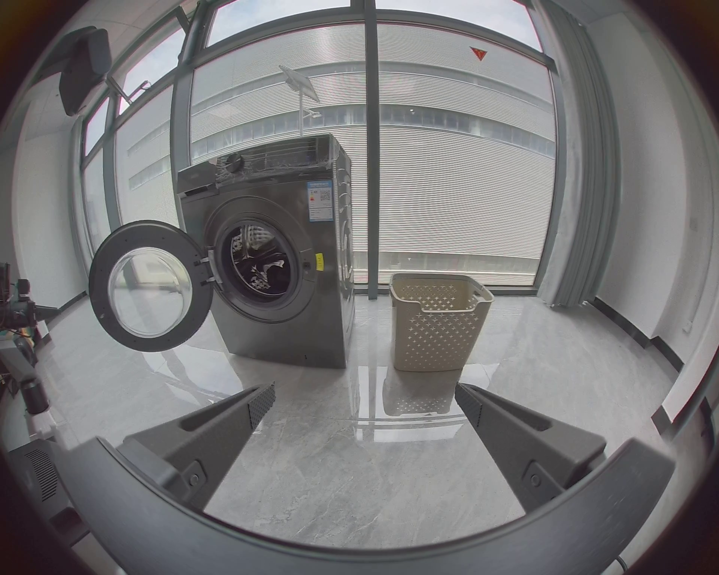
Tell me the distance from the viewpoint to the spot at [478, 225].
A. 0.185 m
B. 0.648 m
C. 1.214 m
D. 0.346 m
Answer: C
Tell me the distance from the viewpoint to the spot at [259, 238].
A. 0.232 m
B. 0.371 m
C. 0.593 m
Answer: C
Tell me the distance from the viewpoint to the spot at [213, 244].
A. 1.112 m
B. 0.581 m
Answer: B
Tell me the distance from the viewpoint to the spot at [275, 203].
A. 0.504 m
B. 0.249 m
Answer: A
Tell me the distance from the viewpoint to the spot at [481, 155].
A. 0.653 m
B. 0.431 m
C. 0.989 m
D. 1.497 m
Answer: C
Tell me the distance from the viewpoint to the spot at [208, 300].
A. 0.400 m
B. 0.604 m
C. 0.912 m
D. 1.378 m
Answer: B
